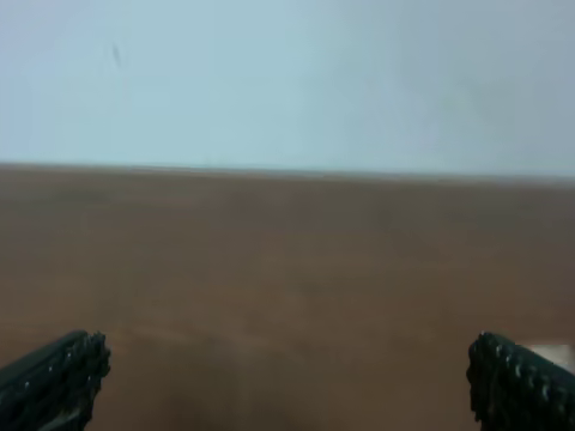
the point at (30, 325) distance from lens ... 0.311 meters
the point at (116, 64) distance from viewpoint ... 0.549 meters
3D distance between the point at (429, 93) and the point at (30, 325) ... 0.569 meters
